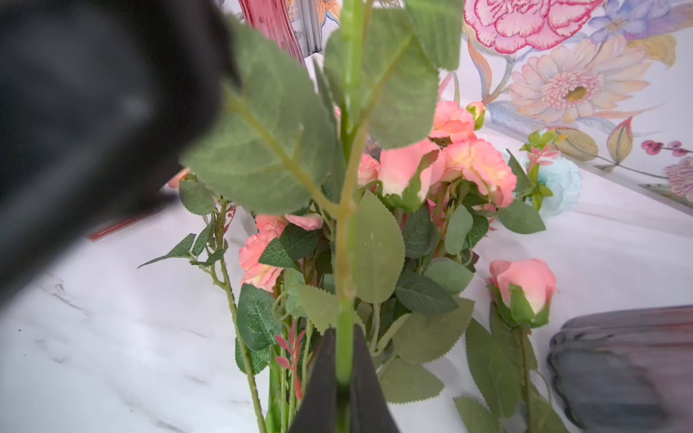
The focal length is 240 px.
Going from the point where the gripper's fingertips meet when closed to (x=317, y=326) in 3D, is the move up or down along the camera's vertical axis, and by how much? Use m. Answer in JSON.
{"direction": "down", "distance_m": 0.025}

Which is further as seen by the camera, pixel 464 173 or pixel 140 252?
pixel 140 252

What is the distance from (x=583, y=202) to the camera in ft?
1.011

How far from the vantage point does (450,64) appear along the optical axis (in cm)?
7.0

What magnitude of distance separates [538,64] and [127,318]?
24.02 inches

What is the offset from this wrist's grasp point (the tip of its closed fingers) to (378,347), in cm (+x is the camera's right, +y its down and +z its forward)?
(2.6, 3.6, 6.6)

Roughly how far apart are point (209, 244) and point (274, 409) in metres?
0.163

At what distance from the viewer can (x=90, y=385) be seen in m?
0.240

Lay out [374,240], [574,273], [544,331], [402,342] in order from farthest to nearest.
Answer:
[574,273] → [544,331] → [402,342] → [374,240]

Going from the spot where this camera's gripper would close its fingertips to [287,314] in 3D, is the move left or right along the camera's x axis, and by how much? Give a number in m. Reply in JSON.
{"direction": "left", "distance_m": 0.040}

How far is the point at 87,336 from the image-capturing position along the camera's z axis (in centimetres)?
26.7

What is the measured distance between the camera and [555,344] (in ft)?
0.704

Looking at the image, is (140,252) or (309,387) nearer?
(309,387)

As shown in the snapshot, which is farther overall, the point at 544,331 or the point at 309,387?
the point at 544,331

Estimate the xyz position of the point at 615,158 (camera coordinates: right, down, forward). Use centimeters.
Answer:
(39.3, -6.4, 34.2)

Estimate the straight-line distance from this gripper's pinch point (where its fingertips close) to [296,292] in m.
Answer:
0.085

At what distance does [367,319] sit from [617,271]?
293 millimetres

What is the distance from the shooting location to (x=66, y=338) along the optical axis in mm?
266

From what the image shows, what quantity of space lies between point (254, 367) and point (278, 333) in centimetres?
3.2

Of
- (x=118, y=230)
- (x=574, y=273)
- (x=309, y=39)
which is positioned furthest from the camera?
(x=309, y=39)

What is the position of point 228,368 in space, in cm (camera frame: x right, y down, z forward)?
(-10.9, 14.9, 23.9)

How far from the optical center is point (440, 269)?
0.202 meters

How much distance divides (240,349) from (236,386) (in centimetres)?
5.7

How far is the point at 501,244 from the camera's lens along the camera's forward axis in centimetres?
28.6

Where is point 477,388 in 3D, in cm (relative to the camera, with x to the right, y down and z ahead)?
(12.3, 14.9, 21.4)

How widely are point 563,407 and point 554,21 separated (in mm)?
400

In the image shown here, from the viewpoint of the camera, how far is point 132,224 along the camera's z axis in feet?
1.134
